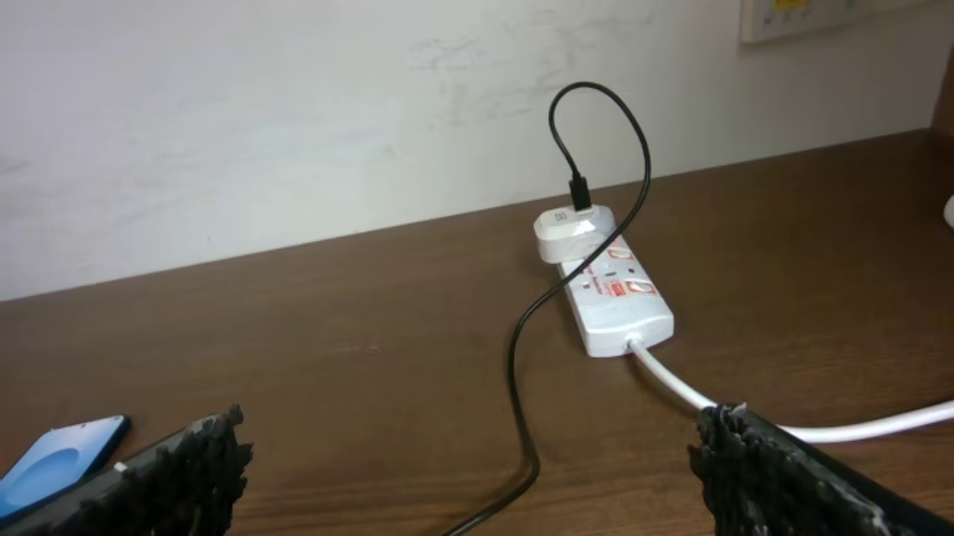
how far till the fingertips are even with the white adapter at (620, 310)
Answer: Approximately 0.23 meters.
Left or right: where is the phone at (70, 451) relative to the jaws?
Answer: Left.
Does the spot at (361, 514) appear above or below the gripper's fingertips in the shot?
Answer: Below.
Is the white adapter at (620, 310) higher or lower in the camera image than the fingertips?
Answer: Higher.
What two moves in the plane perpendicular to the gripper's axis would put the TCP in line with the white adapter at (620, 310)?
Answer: Right 0.11 meters / down 0.10 meters.
